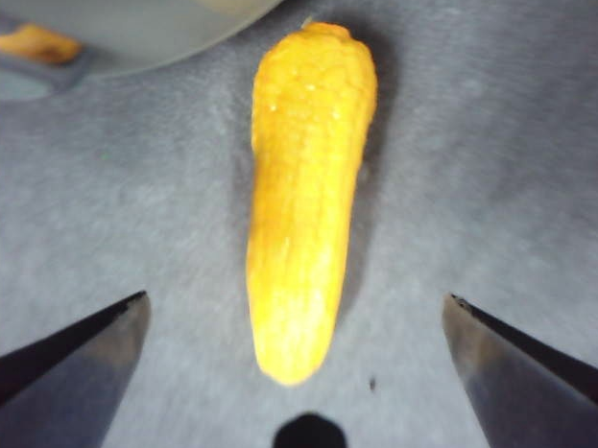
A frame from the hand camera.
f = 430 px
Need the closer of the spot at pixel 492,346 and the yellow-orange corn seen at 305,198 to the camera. The spot at pixel 492,346, by the look of it.
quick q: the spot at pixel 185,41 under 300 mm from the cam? yes
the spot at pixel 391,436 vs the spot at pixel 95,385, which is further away The more distant is the spot at pixel 391,436.
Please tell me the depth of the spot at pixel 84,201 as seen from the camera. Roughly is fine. 195 mm.
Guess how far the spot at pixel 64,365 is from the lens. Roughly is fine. 88 mm.
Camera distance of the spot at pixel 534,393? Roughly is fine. I'd estimate 92 mm.
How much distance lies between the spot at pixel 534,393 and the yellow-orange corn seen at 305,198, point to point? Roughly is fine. Straight line: 85 mm.
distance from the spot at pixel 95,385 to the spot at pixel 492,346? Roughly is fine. Approximately 94 mm.
